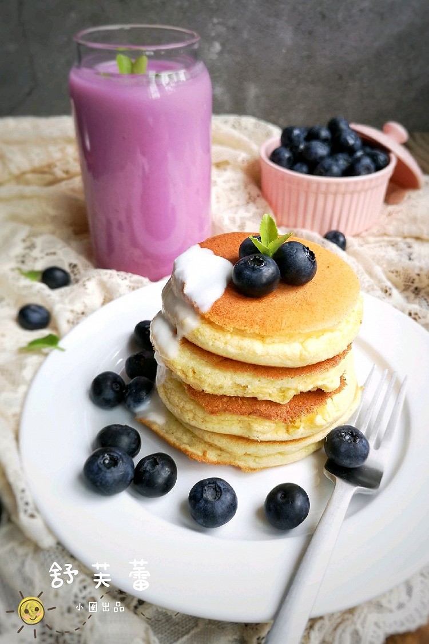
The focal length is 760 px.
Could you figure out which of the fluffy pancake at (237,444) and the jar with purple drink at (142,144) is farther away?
the jar with purple drink
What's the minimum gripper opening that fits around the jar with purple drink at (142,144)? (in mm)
~72mm
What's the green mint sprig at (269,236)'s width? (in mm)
~18mm
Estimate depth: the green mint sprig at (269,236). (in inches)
~13.0in
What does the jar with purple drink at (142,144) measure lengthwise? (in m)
~0.140m
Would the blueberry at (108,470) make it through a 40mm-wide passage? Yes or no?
yes
